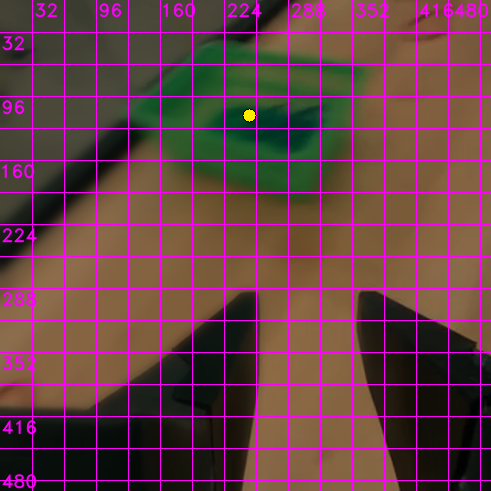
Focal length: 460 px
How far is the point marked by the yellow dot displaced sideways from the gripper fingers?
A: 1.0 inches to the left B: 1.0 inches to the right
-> A
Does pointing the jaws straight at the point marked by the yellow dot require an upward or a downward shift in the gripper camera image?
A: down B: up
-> B
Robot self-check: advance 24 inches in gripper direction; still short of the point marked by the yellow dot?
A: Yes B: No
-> B
